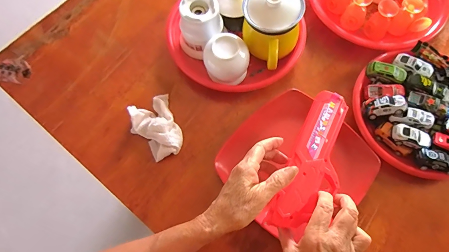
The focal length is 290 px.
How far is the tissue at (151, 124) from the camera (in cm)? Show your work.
Edge pixels: (155, 96), (177, 154)
Actual size ≈ 10.0 cm
Size in the image = sqrt((177 - 155)^2 + (154 - 96)^2) = 62 px
Depth = focal length * actual size / size in the image = 290 * 10.0 / 62 = 46.8 cm
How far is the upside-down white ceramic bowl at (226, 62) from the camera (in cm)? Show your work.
Edge pixels: (226, 32), (226, 84)
Actual size ≈ 8.7 cm
Size in the image = 84 - 32 = 52 px
Depth = focal length * actual size / size in the image = 290 * 8.7 / 52 = 48.5 cm
